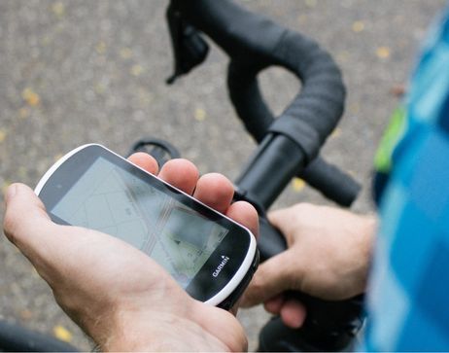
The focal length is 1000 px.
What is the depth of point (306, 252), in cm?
53.3
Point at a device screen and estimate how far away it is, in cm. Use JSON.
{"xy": [141, 219], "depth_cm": 49.0}
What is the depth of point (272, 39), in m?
0.55
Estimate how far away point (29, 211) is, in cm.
45.6
